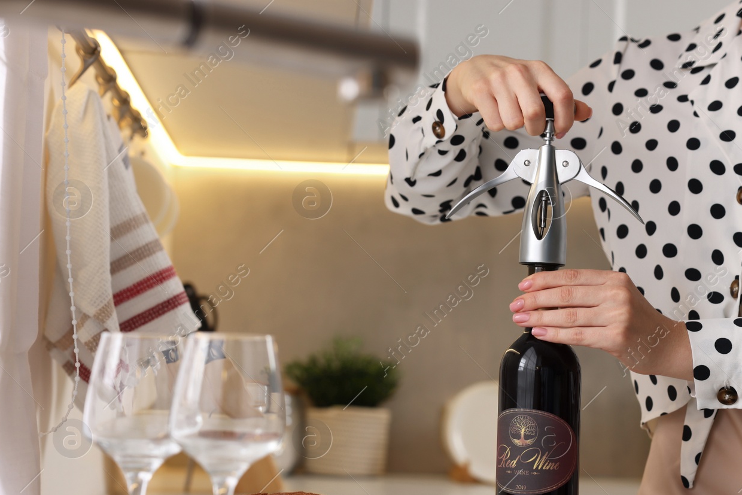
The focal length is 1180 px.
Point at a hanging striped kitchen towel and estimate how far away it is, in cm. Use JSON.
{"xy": [104, 240], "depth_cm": 140.4}
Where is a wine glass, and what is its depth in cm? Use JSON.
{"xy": [227, 428], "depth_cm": 89.1}
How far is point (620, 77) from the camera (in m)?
1.448
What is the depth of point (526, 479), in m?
1.107
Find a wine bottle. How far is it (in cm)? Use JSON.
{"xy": [538, 456], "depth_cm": 110.3}
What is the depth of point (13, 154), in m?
1.185
